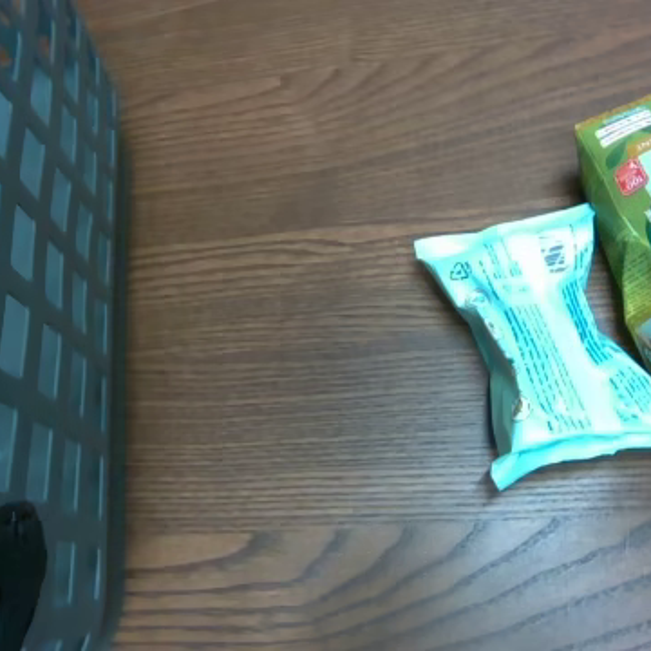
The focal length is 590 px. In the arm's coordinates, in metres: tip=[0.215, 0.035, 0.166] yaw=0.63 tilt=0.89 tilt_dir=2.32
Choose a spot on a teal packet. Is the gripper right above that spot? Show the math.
Teal packet: pixel (581, 407)
Going straight down, the gripper lands at: (395, 572)
Gap right in the picture ~ 0.079 m
Gap up in the picture ~ 0.061 m
Picture right, in the arm's axes = (cos(yaw), sin(yaw)) = (cos(0.63), sin(0.63)) = (0.808, 0.589)
Picture up, in the arm's axes = (-sin(yaw), cos(yaw)) = (-0.589, 0.808)
Move = gap right * picture right + gap up * picture up = 0.079 * (0.808, 0.589) + 0.061 * (-0.589, 0.808) = (0.028, 0.096) m
Goal = tip + move = (0.215, 0.035) + (0.028, 0.096) = (0.243, 0.131) m
Distance to move = sqrt(0.028**2 + 0.096**2) = 0.100 m
Lined up (within 0.02 m)? 0.100 >= 0.02, so no
